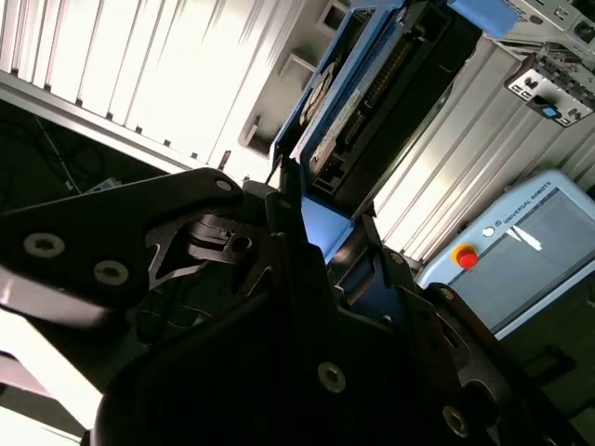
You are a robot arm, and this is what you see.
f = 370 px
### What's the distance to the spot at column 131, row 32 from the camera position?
Approximately 17.2 in.

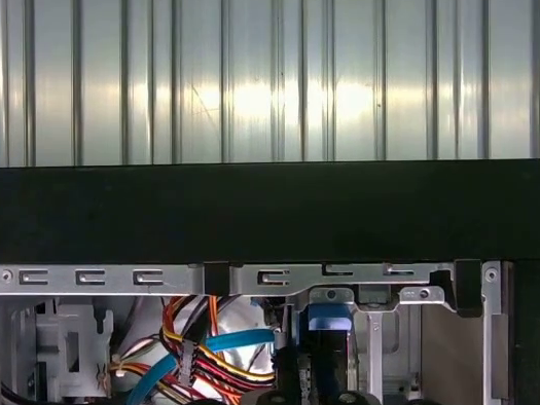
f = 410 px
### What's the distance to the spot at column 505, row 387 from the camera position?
Approximately 5.6 in.

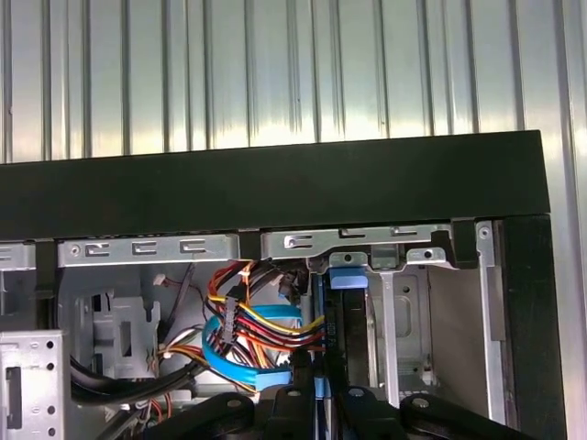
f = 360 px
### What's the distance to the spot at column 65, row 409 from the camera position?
Approximately 6.7 in.

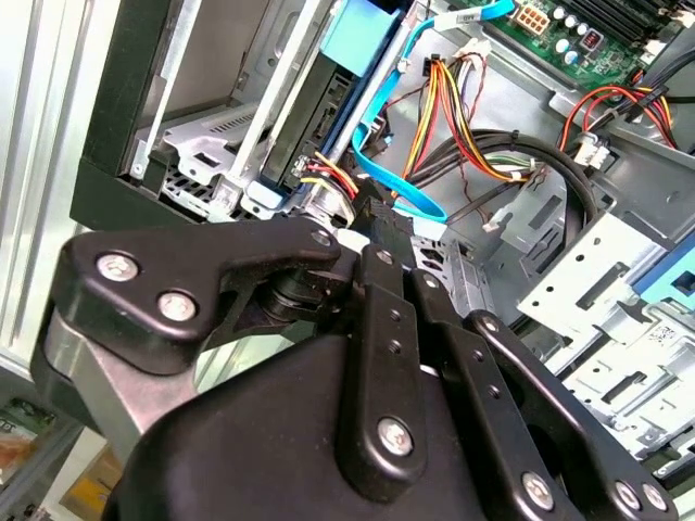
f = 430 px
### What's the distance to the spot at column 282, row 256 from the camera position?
Approximately 3.9 in.

